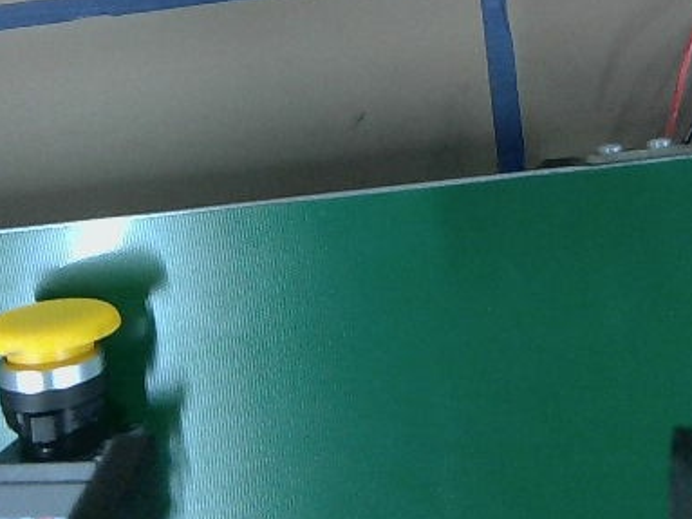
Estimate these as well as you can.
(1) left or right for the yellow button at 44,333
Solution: Left
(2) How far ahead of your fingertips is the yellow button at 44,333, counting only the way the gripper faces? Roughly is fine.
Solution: 8 cm
